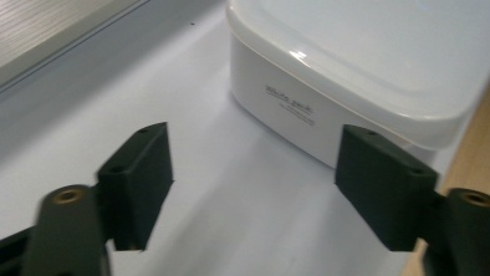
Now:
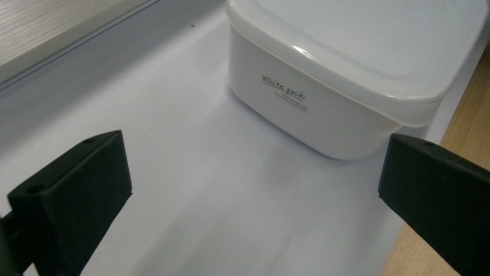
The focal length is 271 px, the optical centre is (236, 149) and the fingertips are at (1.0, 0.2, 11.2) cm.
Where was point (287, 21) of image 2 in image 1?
[292, 28]
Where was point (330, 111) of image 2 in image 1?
[338, 126]
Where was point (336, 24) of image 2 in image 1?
[346, 29]
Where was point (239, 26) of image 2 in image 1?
[240, 34]
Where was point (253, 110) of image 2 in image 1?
[256, 117]
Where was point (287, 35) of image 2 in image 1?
[292, 44]
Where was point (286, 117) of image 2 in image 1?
[292, 128]
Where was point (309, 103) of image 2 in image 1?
[316, 117]
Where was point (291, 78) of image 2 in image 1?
[296, 91]
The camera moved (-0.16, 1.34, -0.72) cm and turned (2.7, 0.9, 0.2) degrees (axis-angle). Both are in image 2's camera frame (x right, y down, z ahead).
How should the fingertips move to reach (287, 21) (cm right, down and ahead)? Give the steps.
In image 1: (292, 28)
Lens distortion: small
Corrected for the turn = (292, 28) rotated by (-2.7, -0.9, -0.2) degrees = (286, 43)
Disparity in y = 43 - 21 = 22 px
Pixels from centre = 43 - 149 = -106 px
Depth = (focal length · move down - pixels from centre · move ahead) / disparity = (271 · 1.34 - (-106) · (-0.72)) / 22 = (363.14 - 76.32) / 22 = 286.82 / 22 = 13.0 cm
Right of the camera = (x - centre x) · depth / focal length = (287 - 236) · 13.0 / 271 = 2.4 cm
Down from the camera = (y - centre y) · depth / focal length = (21 - 149) · 13.0 / 271 = -6.1 cm
From the fingertips = (right, down, depth) - fingertips = (2.4, -6.1, 13.0) - (1.0, 0.2, 11.2) = (1.4, -6.3, 1.8) cm
Between the fingers? no
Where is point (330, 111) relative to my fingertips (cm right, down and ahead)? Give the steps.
In image 1: (338, 126)
Lens distortion: small
Corrected for the turn = (338, 126) rotated by (-2.7, -0.9, -0.2) degrees = (333, 139)
Disparity in y = 139 - 111 = 28 px
Pixels from centre = 139 - 149 = -10 px
Depth = (focal length · move down - pixels from centre · move ahead) / disparity = (271 · 1.34 - (-10) · (-0.72)) / 28 = (363.14 - 7.2) / 28 = 355.94 / 28 = 12.7 cm
Right of the camera = (x - centre x) · depth / focal length = (330 - 236) · 12.7 / 271 = 4.4 cm
Down from the camera = (y - centre y) · depth / focal length = (111 - 149) · 12.7 / 271 = -1.8 cm
From the fingertips = (right, down, depth) - fingertips = (4.4, -1.8, 12.7) - (1.0, 0.2, 11.2) = (3.4, -2.0, 1.5) cm
Between the fingers? no
